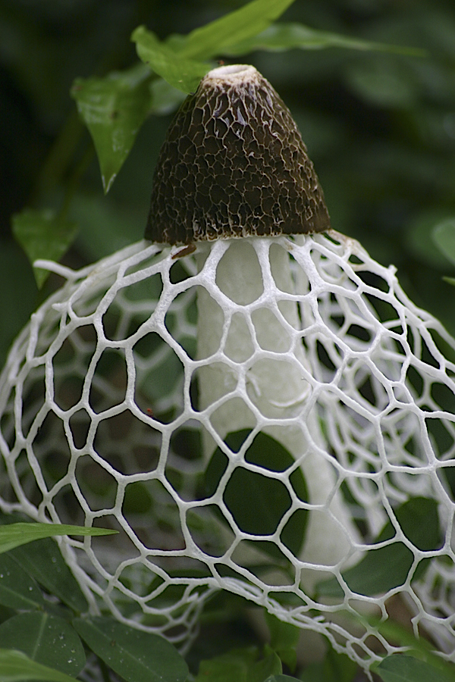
Is the mushroom stem at x=267, y=379 in excess of 13 cm from the lens? Write 1 for yes and 0 for no. Answer: 1
If I drew a straight line from the mushroom stem at x=267, y=379 to the mushroom cap at x=234, y=166, how long would it be, in cm? Answer: Close to 4.8 cm.
Now find how far pixel x=268, y=451 is from pixel x=268, y=460. Give it in cm. Answer: That's roughly 0.2 cm.
